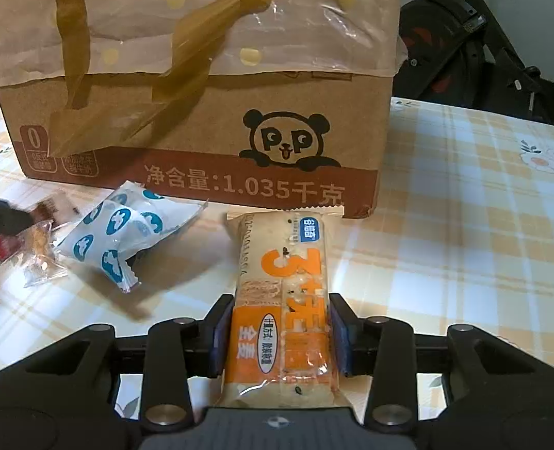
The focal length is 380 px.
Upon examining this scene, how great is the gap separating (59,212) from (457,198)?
0.899 ft

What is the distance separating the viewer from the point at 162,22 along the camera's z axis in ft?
0.556

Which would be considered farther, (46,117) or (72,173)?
(72,173)

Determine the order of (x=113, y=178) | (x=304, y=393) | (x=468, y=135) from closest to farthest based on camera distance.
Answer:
(x=304, y=393) < (x=113, y=178) < (x=468, y=135)

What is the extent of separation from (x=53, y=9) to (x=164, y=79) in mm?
94

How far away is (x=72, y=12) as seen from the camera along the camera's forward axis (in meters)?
0.176

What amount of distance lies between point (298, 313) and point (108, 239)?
103mm

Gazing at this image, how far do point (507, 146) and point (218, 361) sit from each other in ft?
1.060

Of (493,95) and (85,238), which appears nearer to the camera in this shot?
(85,238)

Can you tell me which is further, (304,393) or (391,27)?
(391,27)

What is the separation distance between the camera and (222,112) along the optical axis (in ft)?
0.640

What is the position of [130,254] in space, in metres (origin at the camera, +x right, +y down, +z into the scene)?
(-0.070, 0.014, 0.174)

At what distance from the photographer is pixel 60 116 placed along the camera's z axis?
22.5 cm

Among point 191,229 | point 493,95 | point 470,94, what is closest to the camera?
point 191,229

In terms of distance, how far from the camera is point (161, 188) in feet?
0.801

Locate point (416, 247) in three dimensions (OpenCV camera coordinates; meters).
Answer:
(0.077, 0.013, 0.202)

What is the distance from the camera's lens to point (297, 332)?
11.8 cm

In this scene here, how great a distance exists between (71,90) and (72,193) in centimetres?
8.4

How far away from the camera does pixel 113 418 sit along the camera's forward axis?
0.174ft

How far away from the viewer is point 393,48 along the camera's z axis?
0.505 ft

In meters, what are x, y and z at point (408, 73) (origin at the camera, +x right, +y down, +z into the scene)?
(0.477, -0.543, 1.255)

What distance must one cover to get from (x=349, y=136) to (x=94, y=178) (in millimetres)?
184

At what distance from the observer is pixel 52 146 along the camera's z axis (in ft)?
0.783
